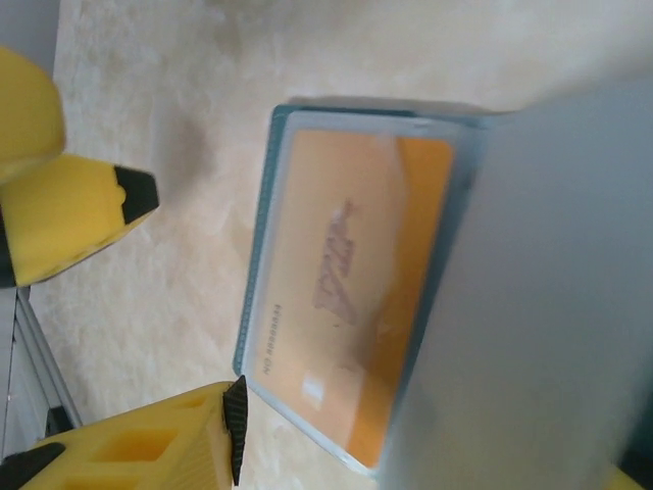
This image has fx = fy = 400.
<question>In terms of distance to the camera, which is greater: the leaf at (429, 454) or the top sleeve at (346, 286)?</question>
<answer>top sleeve</answer>
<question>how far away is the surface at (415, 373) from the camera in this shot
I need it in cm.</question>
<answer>9.6</answer>
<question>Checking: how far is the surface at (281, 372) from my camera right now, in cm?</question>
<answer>12.9</answer>
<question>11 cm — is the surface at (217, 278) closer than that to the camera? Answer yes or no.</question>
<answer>No</answer>
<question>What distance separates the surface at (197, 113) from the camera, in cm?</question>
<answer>19.3</answer>
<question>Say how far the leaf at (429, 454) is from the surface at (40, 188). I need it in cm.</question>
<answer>16.2</answer>
